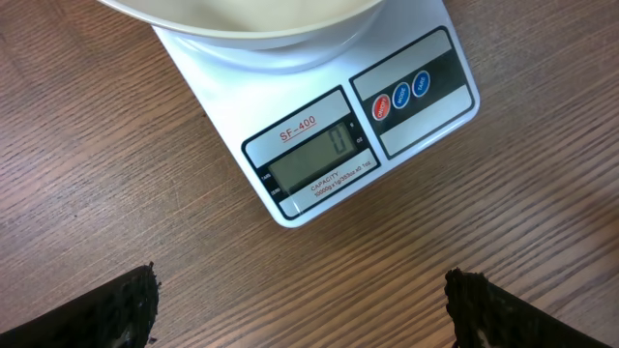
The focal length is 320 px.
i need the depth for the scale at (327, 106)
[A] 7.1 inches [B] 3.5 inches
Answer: A
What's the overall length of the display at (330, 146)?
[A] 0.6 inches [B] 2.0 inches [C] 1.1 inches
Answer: B
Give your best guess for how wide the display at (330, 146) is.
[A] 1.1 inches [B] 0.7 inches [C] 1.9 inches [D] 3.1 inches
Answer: B
